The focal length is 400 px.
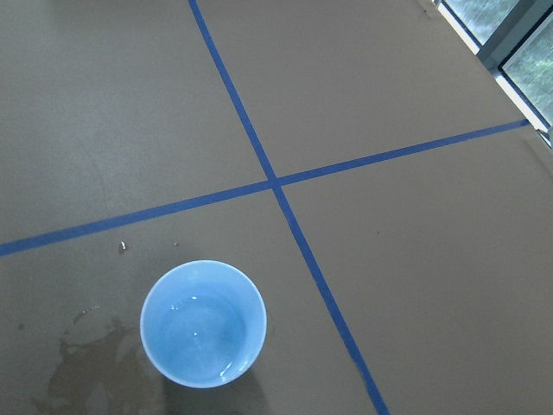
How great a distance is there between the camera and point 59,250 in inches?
12.89

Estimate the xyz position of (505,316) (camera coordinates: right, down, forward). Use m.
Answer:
(0.229, 0.111, 0.397)

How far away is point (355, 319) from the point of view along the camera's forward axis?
1.177 ft

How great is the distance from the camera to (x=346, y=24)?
0.571 meters

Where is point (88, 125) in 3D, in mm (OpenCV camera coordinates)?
(-185, -79, 391)

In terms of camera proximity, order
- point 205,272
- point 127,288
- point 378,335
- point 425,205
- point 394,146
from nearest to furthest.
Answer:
1. point 205,272
2. point 127,288
3. point 378,335
4. point 425,205
5. point 394,146

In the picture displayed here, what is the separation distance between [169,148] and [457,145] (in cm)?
35.1

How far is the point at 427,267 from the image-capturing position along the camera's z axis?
404 millimetres

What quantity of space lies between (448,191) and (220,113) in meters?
0.275

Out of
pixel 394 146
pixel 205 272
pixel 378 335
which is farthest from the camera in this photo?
pixel 394 146

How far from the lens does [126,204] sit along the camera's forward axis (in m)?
0.361

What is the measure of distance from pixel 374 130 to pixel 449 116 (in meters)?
0.123

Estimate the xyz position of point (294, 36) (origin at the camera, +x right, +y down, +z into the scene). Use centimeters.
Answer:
(2.3, -22.5, 53.0)

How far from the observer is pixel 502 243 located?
0.443m

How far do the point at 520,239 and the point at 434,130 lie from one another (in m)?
0.163

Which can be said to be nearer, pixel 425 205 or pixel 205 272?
pixel 205 272

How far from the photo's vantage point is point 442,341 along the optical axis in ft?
1.208

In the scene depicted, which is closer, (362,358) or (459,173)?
(362,358)

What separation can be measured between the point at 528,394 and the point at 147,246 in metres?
0.369

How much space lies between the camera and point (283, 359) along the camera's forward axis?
1.076ft

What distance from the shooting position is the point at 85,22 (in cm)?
45.5

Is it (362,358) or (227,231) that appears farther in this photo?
(227,231)

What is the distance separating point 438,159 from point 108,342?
0.404 m
